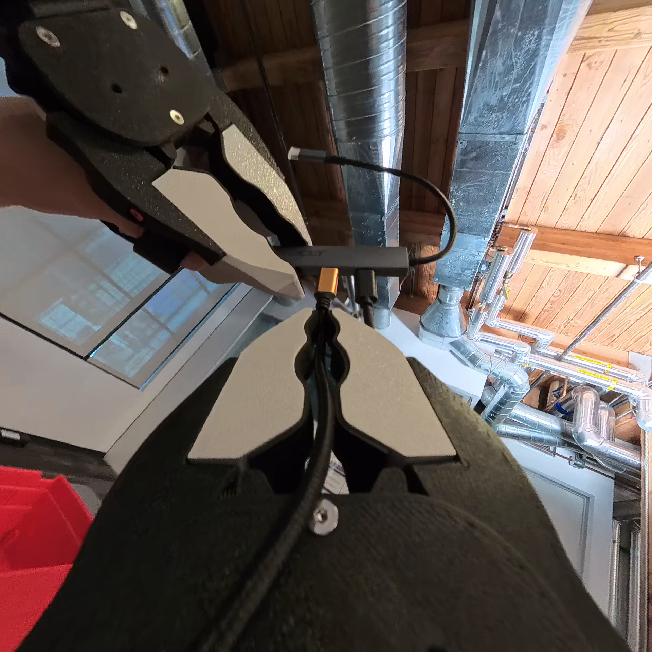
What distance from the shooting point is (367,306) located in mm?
150

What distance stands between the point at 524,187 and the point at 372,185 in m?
1.19

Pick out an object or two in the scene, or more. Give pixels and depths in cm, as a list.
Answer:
- orange plug (327, 280): 15.6 cm
- black plug (365, 286): 15.4 cm

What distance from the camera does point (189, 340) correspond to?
11.396 ft

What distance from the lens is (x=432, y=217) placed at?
253.9 centimetres

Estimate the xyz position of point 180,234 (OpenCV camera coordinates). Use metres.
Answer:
(-0.065, -0.041, 0.121)

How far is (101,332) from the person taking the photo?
2673 millimetres

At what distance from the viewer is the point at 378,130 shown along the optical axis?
159.6 centimetres

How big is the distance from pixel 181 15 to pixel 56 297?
2284mm

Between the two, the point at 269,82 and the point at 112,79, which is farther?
the point at 269,82

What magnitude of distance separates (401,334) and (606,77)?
2391 mm

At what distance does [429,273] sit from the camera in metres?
3.18

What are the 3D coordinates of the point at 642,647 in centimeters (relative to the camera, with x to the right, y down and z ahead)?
(199.1, 202.3, 172.2)

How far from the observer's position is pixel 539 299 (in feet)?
8.88

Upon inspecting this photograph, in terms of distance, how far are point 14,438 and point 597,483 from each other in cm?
573.3

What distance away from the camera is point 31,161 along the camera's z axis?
12.2cm

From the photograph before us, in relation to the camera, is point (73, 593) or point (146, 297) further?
point (146, 297)

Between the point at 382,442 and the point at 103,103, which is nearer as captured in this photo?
the point at 382,442
